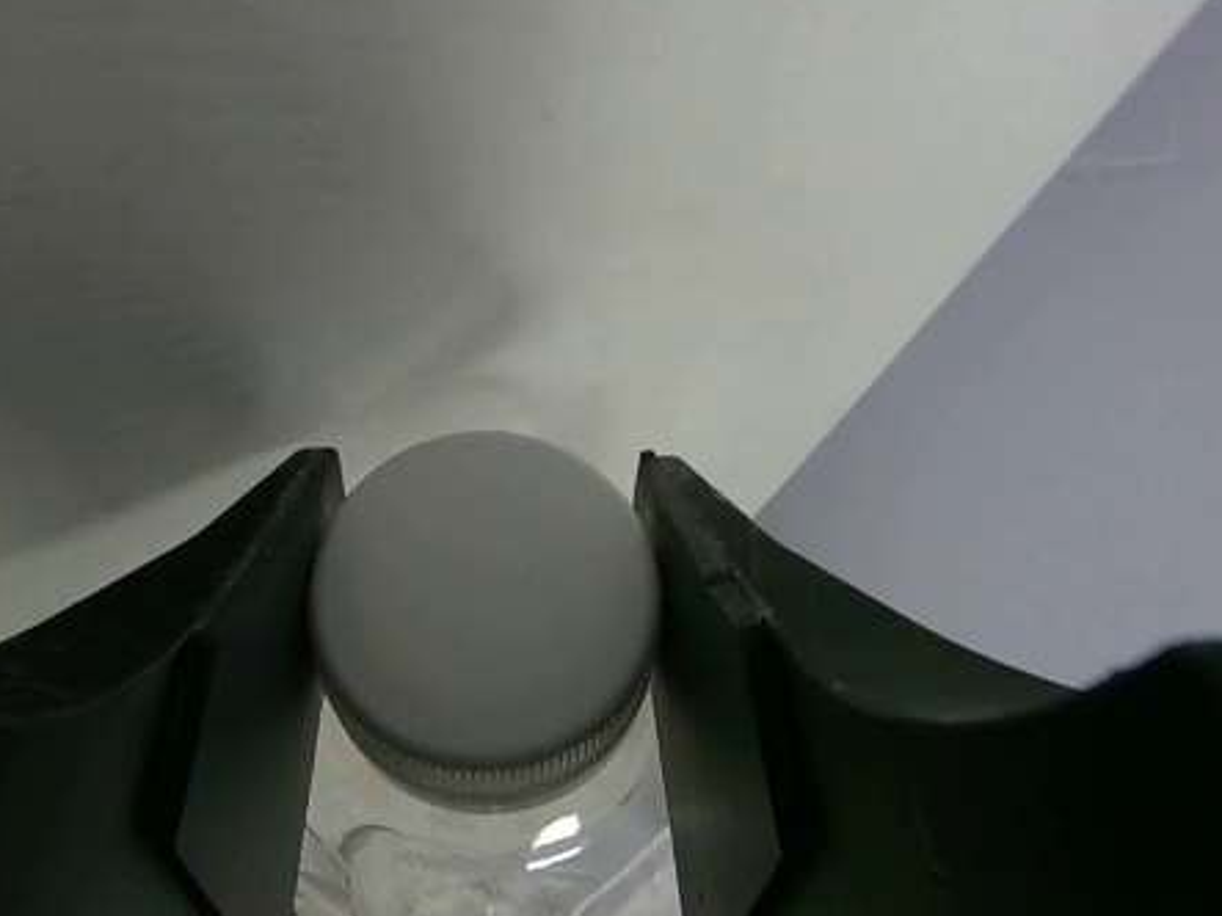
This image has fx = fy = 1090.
How wide should I open the fingers to get around the grey cap? Answer: 37 mm
Compute the depth of the grey cap in camera coordinates. Answer: 118 mm
